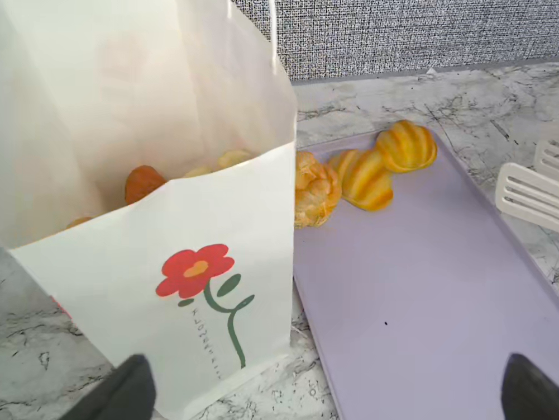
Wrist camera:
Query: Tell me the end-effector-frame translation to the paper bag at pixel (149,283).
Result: 7.6 cm left, then 3.4 cm down, then 6.4 cm forward.
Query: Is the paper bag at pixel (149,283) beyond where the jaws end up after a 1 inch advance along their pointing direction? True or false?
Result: True.
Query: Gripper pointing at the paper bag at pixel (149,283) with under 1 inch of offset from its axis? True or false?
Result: False.
